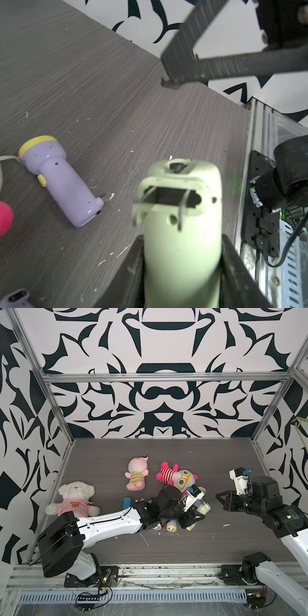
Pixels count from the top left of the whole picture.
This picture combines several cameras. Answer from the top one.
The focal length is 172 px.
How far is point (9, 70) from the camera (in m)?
0.312
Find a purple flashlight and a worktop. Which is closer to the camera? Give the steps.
Purple flashlight: pixel (61, 181), depth ≈ 21.7 cm
Worktop: pixel (61, 66), depth ≈ 35.9 cm
Comparison: 21.7 < 35.9
Closer: purple flashlight
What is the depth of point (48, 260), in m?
0.199
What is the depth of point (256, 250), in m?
0.293
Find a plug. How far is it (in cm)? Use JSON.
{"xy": [180, 213], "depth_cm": 6.1}
